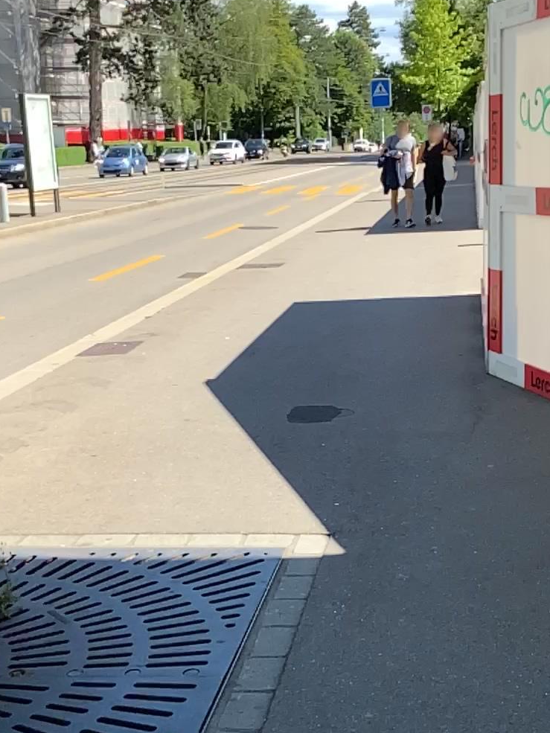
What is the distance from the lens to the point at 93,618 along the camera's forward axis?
3.81 m

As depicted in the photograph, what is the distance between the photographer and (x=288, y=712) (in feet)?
9.93

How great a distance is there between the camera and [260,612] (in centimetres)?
374

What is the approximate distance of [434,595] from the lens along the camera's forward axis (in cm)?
373

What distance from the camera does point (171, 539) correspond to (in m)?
4.42
